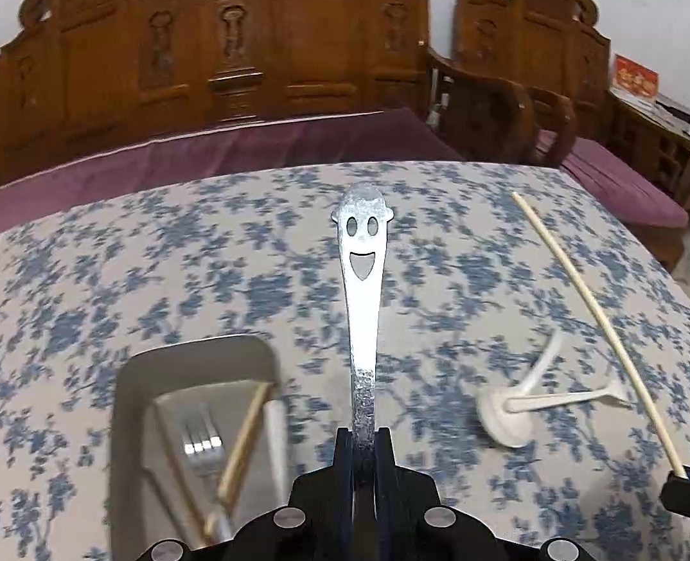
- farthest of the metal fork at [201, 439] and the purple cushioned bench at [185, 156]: the purple cushioned bench
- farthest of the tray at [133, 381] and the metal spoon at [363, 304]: the tray
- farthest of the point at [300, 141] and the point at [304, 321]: the point at [300, 141]
